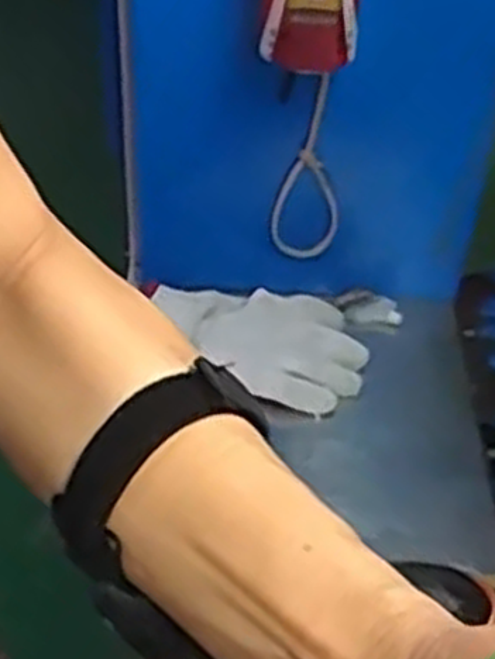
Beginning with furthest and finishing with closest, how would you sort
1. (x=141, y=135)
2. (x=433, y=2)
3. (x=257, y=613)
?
1. (x=141, y=135)
2. (x=433, y=2)
3. (x=257, y=613)

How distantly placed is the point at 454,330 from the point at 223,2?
35.0 cm

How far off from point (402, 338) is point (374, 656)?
0.604 metres

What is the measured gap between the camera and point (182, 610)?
0.325 m

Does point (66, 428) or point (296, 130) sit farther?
point (296, 130)

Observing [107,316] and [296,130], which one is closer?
[107,316]

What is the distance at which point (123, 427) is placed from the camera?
343mm

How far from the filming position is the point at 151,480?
0.329m

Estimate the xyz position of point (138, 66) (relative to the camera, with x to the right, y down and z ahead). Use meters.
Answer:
(-0.083, -0.201, 0.778)

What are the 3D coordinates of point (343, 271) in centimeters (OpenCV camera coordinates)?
(8.4, -5.2, 90.0)

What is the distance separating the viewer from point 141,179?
2.745 feet

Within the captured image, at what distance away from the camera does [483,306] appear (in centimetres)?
94.1

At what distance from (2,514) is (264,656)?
38.8 centimetres

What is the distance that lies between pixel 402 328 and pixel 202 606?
58.0 cm

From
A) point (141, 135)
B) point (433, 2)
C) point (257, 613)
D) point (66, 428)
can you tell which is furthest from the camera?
point (141, 135)

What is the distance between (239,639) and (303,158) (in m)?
0.545

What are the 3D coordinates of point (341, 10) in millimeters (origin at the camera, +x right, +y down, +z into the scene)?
(61, -206, 652)

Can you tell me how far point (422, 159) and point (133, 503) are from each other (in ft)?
1.848

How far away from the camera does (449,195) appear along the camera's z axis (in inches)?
33.18

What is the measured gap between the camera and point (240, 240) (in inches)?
34.16

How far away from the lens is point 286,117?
78.3 centimetres

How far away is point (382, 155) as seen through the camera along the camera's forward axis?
0.840 metres

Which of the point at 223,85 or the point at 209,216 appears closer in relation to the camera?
the point at 223,85
